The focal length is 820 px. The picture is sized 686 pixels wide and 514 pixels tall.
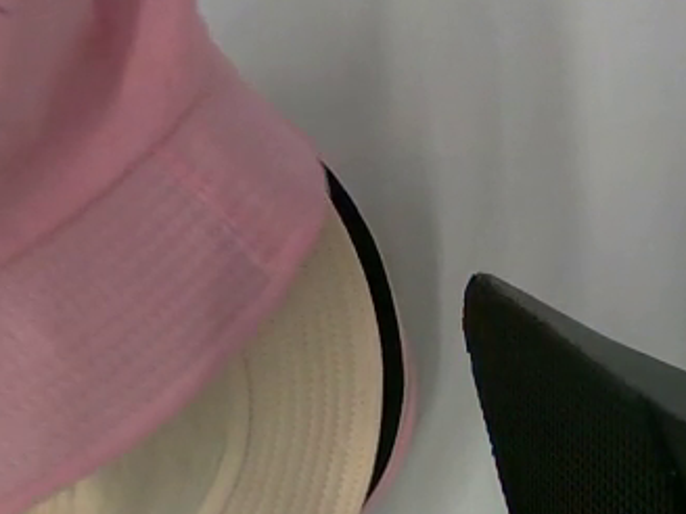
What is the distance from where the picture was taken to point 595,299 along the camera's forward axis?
40.0cm

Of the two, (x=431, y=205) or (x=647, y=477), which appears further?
(x=431, y=205)

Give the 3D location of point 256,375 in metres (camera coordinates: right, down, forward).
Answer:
(-0.034, 0.046, 0.321)

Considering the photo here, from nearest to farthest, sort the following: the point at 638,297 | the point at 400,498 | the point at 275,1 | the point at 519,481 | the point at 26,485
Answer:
the point at 519,481 < the point at 26,485 < the point at 638,297 < the point at 400,498 < the point at 275,1

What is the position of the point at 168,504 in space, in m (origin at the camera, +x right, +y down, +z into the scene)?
(-0.064, 0.090, 0.300)

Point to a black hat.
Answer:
(387, 312)

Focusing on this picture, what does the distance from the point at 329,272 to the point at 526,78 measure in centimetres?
17.7

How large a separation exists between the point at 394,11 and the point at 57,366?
33.5 centimetres

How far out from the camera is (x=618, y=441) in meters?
0.098

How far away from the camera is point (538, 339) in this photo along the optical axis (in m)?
0.121

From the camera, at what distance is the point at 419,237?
457 mm

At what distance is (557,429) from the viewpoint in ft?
0.377

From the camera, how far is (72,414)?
24.3cm

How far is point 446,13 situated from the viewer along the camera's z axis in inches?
18.62

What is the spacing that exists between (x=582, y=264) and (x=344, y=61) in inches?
7.71

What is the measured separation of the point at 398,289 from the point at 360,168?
0.078 m

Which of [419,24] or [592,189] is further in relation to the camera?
[419,24]

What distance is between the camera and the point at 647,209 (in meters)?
0.395
